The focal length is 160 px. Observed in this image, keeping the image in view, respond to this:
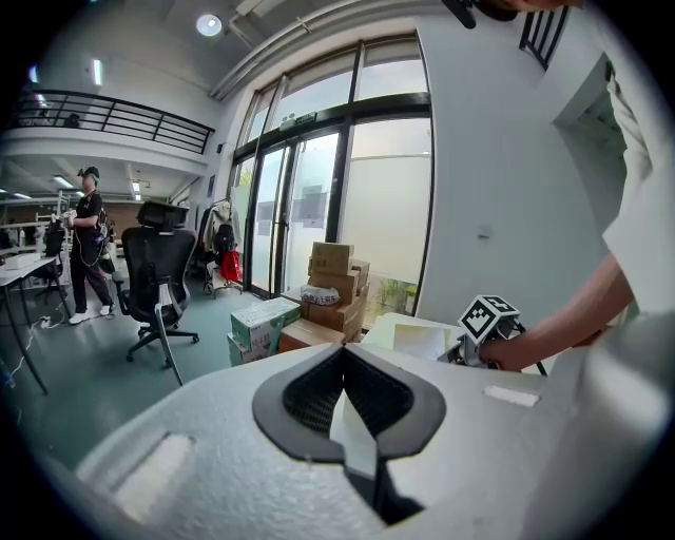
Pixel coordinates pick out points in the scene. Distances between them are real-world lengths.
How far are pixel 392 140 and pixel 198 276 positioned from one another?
3963mm

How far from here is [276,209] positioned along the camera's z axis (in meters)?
2.042

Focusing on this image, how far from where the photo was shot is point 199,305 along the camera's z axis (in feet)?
5.719

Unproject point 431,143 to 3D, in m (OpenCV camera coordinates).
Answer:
(0.859, -1.149, 1.143)

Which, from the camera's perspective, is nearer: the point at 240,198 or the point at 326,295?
the point at 326,295

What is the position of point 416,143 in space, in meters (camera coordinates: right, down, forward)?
(0.757, -1.221, 1.257)

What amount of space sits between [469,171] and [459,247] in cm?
57.3

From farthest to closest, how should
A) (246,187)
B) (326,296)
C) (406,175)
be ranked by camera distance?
(246,187) > (406,175) > (326,296)

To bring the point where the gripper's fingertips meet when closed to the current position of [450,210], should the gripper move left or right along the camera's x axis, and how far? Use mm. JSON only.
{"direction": "right", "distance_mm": 770}

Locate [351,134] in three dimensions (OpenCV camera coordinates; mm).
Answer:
(139, -1519, 1513)

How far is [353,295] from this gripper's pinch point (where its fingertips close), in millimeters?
886

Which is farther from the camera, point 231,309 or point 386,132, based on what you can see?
point 231,309

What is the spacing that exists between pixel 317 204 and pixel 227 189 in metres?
2.405

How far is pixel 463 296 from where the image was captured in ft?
3.154

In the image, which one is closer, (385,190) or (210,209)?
(385,190)

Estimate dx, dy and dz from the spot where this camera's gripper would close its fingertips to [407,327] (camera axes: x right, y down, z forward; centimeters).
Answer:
(18.4, 11.8, 30.6)

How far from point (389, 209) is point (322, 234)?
786 mm

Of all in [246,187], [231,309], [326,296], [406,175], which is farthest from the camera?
[246,187]

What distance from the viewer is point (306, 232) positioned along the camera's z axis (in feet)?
6.232

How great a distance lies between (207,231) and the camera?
190.2 centimetres

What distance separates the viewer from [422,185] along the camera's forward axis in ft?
4.203

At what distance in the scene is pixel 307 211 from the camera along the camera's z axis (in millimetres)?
1859

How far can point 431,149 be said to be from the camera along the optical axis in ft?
3.767

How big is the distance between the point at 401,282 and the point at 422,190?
0.881 meters

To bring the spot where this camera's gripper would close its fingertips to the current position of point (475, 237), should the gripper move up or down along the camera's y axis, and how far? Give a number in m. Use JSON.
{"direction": "up", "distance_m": 0.255}

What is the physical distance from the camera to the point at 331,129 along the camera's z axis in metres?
1.624

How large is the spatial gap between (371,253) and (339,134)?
1.450 meters
